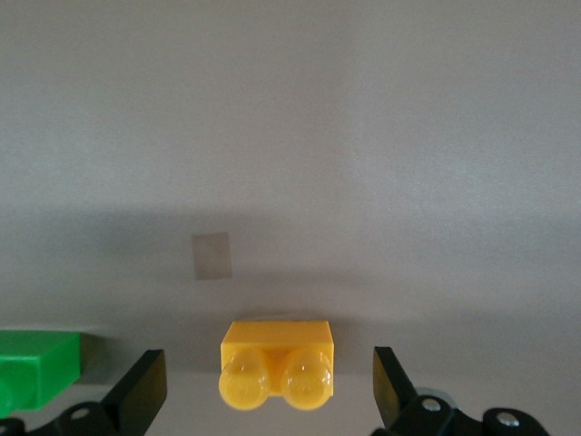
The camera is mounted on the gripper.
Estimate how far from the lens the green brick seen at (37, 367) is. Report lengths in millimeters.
193 mm

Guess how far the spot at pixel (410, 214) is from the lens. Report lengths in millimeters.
229 mm

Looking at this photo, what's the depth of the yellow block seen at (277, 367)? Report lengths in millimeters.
193 mm

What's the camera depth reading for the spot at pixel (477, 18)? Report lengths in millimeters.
223 mm

